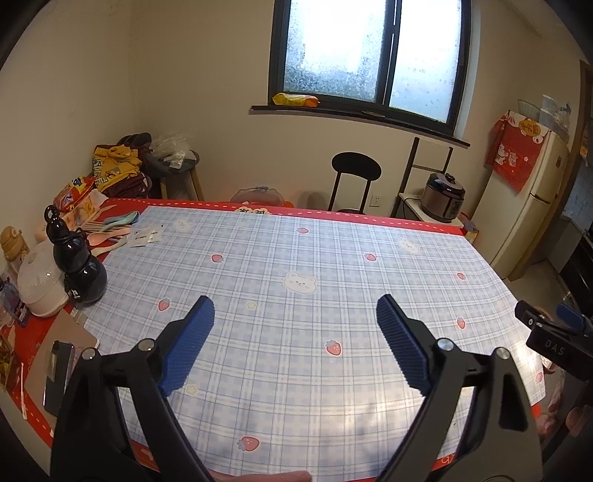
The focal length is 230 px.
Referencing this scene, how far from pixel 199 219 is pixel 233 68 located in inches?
37.02

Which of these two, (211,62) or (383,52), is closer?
(211,62)

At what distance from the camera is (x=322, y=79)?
1.125 m

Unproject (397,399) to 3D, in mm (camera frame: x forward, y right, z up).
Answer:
(271, 160, -257)

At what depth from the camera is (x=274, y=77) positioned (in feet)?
3.486

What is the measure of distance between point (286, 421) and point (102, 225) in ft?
2.301

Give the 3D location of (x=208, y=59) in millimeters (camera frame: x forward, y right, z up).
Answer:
(889, -479, 967)

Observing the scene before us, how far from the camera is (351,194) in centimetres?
154.1

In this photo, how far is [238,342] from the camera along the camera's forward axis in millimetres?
342

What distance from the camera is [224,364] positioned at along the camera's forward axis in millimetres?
309

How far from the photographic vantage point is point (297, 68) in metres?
1.064

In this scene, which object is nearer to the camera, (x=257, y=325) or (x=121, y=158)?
(x=257, y=325)

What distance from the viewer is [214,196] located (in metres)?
1.400

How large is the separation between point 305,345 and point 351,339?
0.268 ft

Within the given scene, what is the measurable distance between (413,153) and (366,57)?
717 mm

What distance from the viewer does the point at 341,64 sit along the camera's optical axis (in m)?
1.070

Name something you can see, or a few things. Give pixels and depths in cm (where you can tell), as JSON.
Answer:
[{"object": "phone", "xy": [56, 371]}, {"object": "white cap", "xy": [39, 286]}, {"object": "black gourd-shaped bottle", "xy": [78, 267]}, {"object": "blue plaid cloth", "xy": [297, 260], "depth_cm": 50.6}]

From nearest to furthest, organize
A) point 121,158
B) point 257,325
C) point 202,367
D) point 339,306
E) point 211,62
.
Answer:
point 202,367, point 257,325, point 339,306, point 121,158, point 211,62
